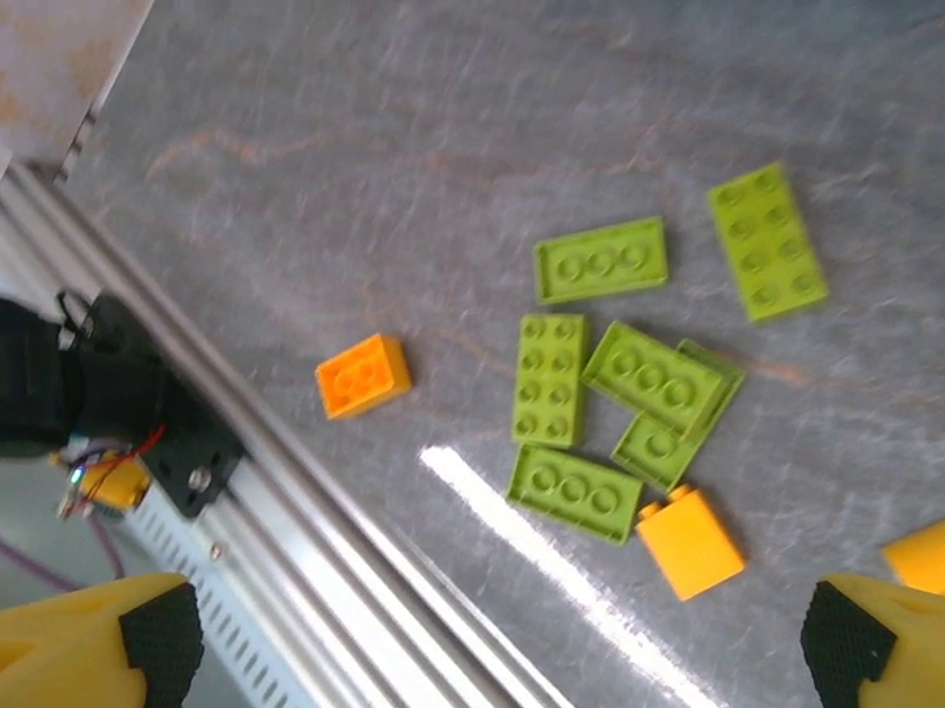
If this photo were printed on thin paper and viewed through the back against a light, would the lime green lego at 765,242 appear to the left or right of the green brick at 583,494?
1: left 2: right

1

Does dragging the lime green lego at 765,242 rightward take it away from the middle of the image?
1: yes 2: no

1

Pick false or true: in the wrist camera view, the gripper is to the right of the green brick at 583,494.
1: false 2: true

1

